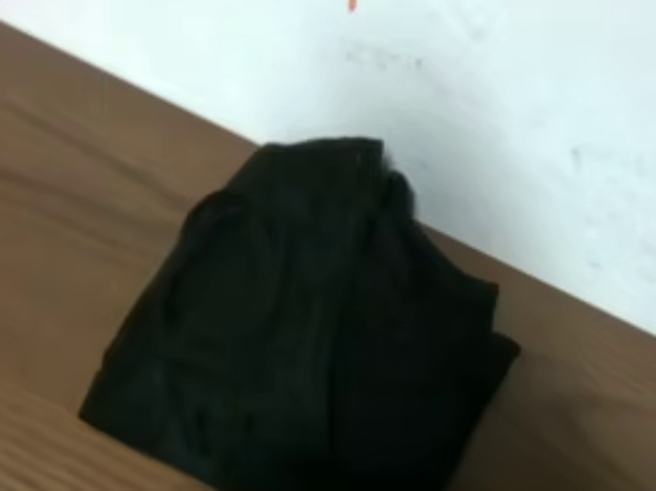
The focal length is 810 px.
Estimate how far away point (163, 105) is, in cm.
67.3
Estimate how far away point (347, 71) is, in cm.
57.8
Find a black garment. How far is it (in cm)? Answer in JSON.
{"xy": [303, 375], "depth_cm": 49.4}
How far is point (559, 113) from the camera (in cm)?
53.7
